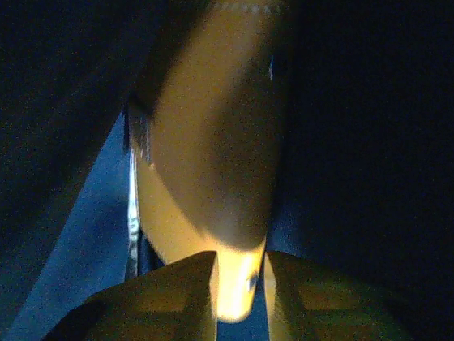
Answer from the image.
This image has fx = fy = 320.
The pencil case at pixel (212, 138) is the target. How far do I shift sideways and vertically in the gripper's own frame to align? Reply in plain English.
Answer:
It's 1.0 cm left and 2.8 cm up in the gripper's frame.
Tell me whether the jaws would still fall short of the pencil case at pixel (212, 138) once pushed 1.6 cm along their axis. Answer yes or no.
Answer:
yes
